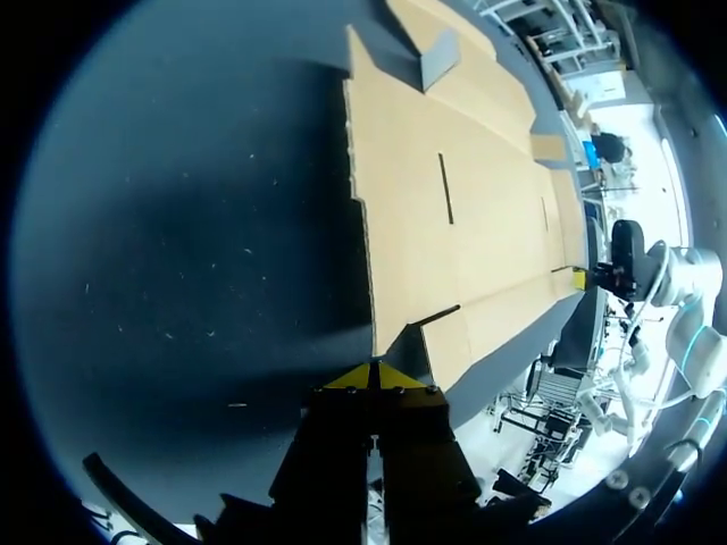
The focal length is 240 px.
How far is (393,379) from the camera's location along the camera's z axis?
90 millimetres

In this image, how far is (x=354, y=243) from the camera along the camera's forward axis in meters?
0.10

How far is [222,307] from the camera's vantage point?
7.2 centimetres

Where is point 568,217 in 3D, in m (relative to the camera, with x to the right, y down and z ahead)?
(0.275, -0.089, 0.244)

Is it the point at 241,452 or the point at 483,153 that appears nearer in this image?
the point at 241,452

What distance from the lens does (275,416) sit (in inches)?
3.20

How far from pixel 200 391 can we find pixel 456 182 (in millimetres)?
168

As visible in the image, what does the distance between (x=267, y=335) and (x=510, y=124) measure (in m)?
0.29

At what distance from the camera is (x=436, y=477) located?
0.153 feet

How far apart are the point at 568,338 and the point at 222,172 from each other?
53.20 inches

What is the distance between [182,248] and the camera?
0.06m

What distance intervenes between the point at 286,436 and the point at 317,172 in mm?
114

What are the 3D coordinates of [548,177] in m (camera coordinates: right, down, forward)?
(0.243, -0.143, 0.243)

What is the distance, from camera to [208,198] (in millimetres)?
67

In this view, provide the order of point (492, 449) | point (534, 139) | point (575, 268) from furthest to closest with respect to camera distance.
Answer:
point (492, 449), point (575, 268), point (534, 139)

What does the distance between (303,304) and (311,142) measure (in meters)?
0.07

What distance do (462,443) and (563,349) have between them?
113.1cm

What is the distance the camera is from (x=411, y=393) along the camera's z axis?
3.03 inches

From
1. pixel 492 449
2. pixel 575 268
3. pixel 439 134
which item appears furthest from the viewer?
pixel 492 449

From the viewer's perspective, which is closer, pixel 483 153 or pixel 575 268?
pixel 483 153

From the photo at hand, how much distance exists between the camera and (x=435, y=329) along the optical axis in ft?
0.37

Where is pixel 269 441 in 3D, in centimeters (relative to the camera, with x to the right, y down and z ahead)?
(-4.5, 7.0, 7.9)

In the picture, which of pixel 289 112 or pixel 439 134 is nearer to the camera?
pixel 289 112
